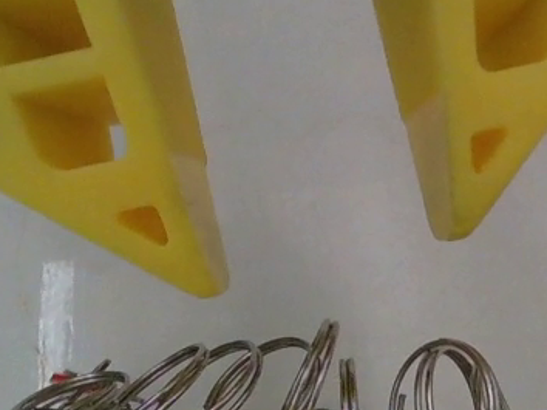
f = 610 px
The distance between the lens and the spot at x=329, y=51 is 12 inches.
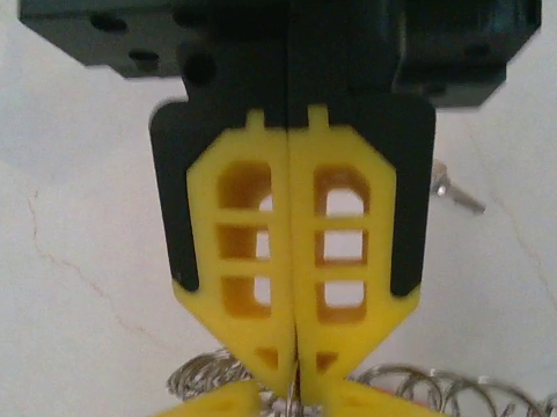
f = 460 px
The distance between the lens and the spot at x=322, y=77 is 3 inches.
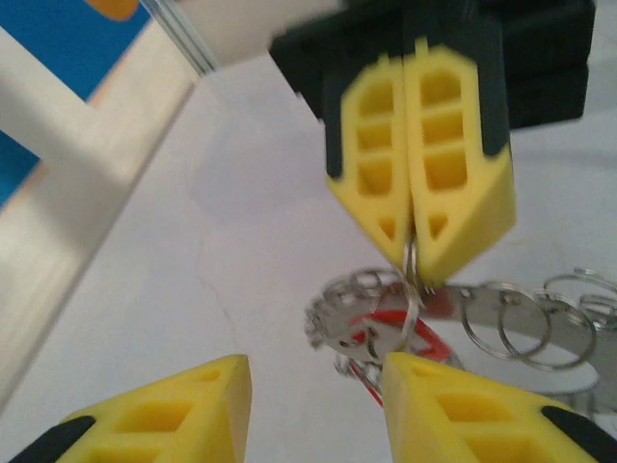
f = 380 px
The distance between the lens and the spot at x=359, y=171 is 4 inches.
